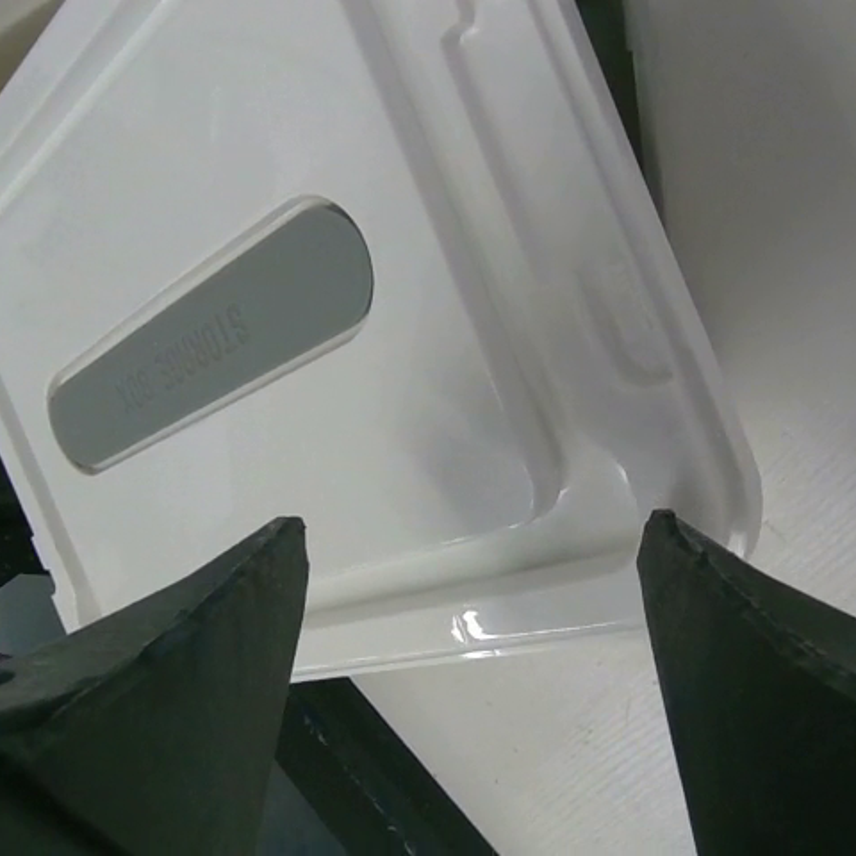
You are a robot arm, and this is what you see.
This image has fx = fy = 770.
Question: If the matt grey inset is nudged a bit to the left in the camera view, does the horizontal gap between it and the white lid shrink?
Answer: no

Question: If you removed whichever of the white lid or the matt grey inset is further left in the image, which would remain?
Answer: the white lid

